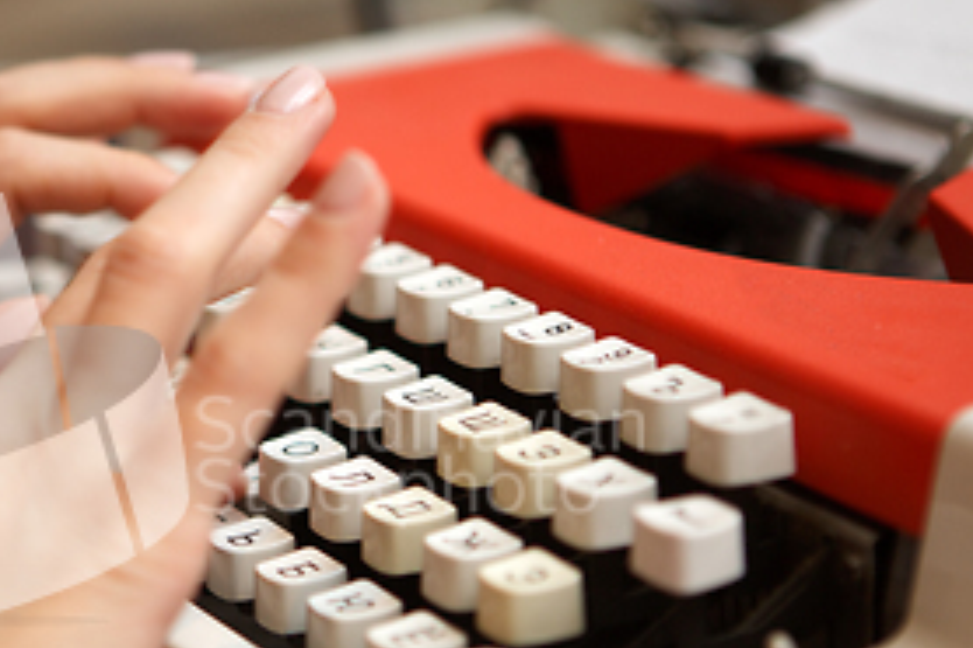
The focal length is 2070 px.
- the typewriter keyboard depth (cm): 35.2
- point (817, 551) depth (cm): 34.9
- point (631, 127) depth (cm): 51.2
